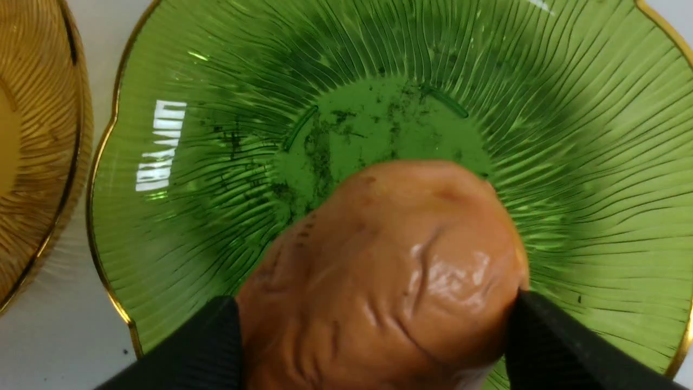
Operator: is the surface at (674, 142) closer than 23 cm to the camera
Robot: yes
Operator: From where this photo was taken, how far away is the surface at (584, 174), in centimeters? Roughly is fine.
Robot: 21
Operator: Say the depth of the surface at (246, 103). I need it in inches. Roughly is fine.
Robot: 10
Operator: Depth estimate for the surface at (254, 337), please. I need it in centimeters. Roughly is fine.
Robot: 11
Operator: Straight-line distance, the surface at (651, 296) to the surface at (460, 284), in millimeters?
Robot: 121
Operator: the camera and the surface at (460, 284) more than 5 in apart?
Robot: no
